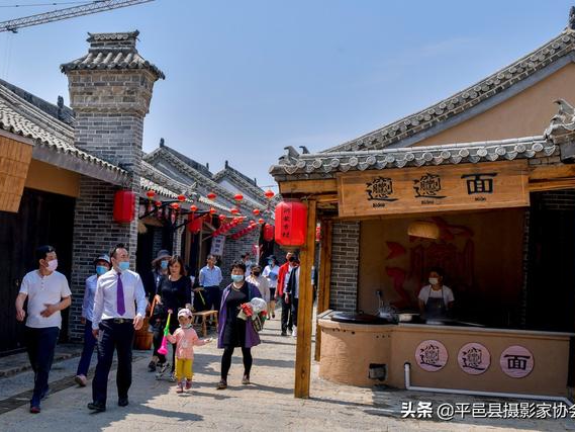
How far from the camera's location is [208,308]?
14.8 m

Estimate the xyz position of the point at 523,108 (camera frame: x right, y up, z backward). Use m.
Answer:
(4.38, 1.98, -11.92)

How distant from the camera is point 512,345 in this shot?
337 inches

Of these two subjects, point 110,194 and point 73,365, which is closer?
point 73,365

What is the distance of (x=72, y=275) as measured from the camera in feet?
38.5

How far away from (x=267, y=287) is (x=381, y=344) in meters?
6.21

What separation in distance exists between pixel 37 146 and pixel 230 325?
11.4 ft

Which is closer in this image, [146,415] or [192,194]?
[146,415]

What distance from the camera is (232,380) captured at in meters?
8.88

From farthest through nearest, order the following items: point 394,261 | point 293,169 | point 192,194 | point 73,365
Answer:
point 192,194 → point 394,261 → point 73,365 → point 293,169

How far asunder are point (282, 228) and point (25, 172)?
10.7 feet

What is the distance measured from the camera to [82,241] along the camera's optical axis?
11740 millimetres

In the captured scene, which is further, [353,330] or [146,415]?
[353,330]

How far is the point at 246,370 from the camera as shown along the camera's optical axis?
8639 mm

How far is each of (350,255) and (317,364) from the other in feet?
6.42

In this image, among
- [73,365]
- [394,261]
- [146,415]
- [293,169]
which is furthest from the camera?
[394,261]

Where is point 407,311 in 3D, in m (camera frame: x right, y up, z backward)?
(2.02, -1.60, -10.78)

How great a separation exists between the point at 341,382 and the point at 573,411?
300 centimetres

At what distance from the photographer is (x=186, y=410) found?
23.0ft

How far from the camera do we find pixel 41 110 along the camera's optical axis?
14.5m

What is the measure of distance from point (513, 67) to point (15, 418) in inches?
390

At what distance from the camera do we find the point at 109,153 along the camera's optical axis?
1193cm

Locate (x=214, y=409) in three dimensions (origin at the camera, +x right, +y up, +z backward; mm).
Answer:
(-812, -2154, -7114)
